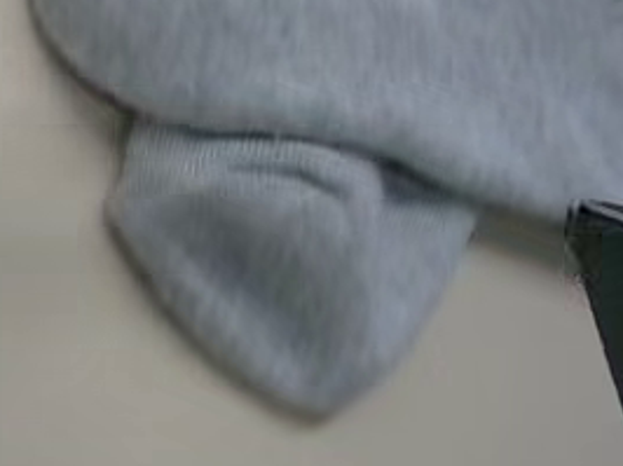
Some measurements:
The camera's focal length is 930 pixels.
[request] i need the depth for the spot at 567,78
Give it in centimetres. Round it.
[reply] 23 cm.
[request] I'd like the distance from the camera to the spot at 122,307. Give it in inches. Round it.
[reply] 6 in.
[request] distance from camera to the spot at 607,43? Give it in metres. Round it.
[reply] 0.24 m.
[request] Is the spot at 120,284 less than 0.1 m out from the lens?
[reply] No.
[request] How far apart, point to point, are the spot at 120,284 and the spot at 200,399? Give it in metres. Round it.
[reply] 0.02 m.
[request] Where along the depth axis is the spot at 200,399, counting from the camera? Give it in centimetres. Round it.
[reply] 15 cm.
